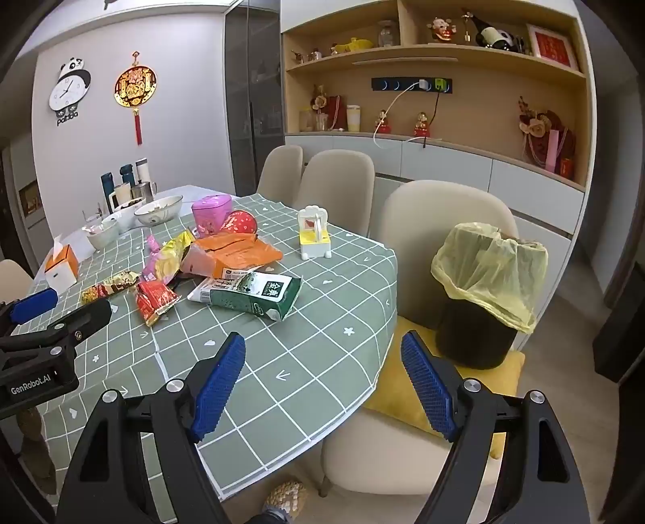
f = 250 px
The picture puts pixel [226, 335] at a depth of 0.301 metres.
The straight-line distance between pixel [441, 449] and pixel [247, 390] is 0.460 metres.
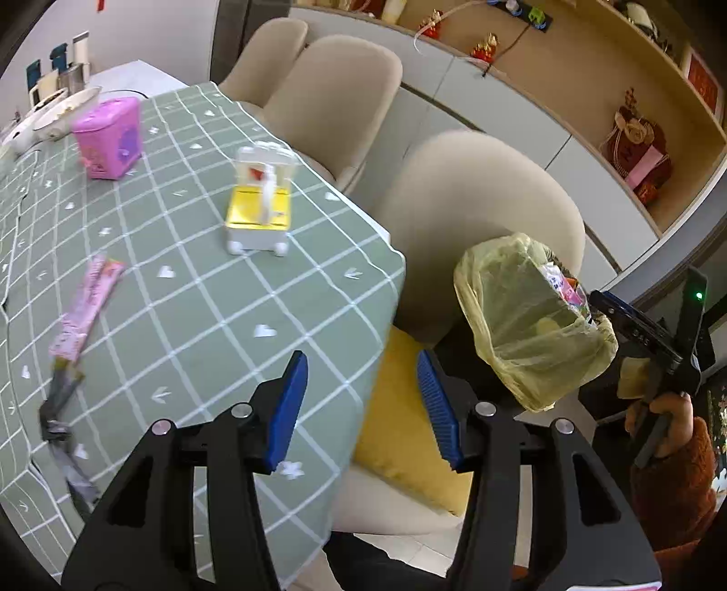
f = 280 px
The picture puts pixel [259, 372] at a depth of 0.191 metres.
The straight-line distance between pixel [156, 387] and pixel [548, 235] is 0.529 metres.
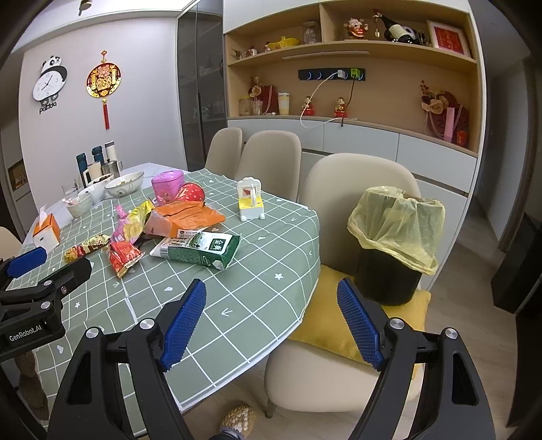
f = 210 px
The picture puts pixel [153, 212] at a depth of 0.354 metres.
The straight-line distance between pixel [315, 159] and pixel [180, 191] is 0.883 metres.
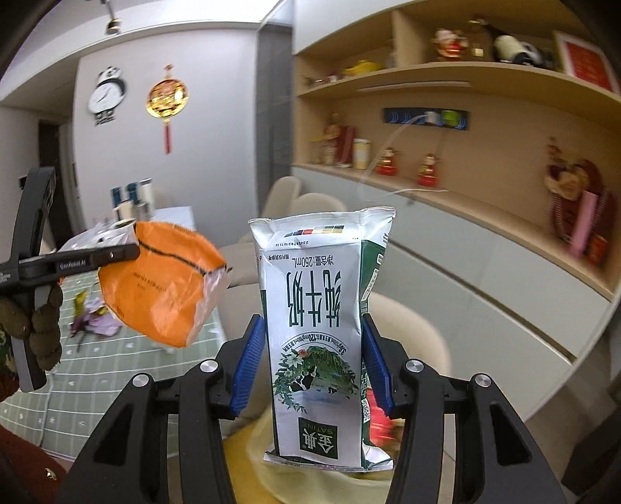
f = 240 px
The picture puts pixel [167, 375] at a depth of 0.333 metres.
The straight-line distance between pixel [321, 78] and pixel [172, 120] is 1.346 metres.
